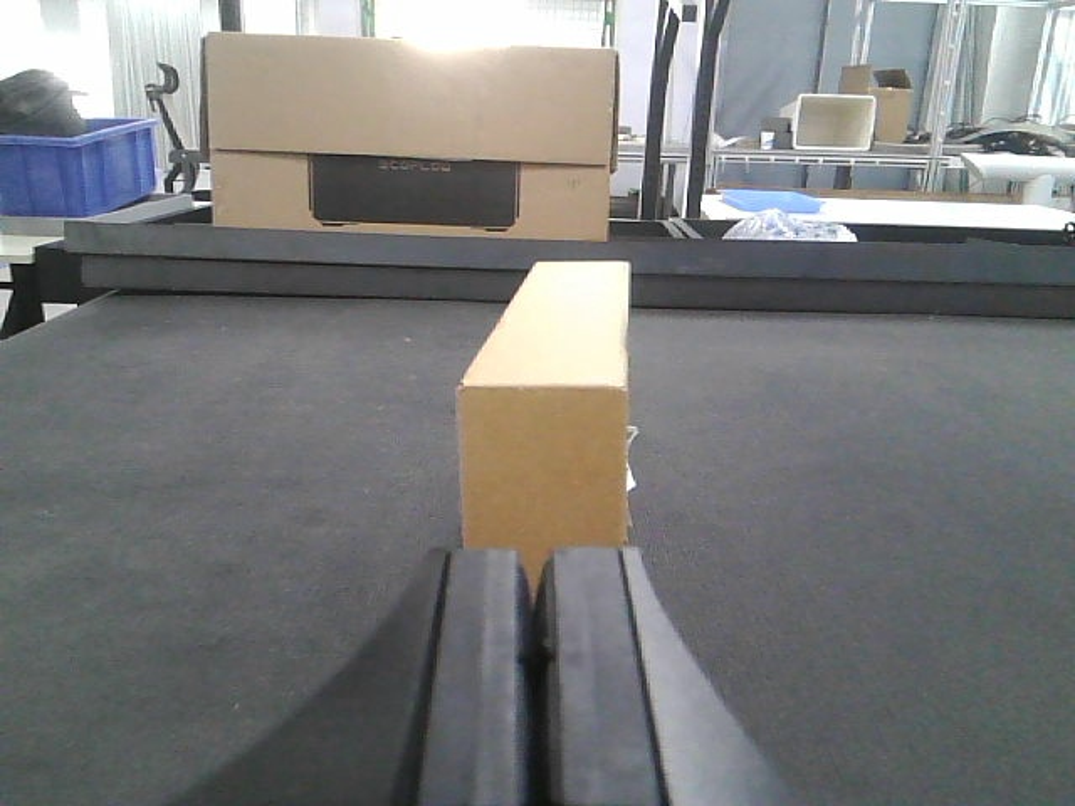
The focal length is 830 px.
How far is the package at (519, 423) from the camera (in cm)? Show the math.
Physical span ≈ 5.4 cm
Opposite edges: (457, 423), (628, 425)
Span in pixels = √((628 − 457)² + (425 − 423)²) = 171 px
Distance from the camera = focal length × physical span ÷ span in pixels = 830 × 5.4 ÷ 171 = 26.2 cm
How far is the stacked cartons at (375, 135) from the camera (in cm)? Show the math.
Physical span ≈ 49.0 cm
Opposite edges: (204, 128), (615, 145)
Span in pixels = √((615 − 204)² + (145 − 128)²) = 411 px
Distance from the camera = focal length × physical span ÷ span in pixels = 830 × 49.0 ÷ 411 = 99.0 cm
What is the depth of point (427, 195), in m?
0.98
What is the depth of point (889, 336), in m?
0.90
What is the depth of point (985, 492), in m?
0.55
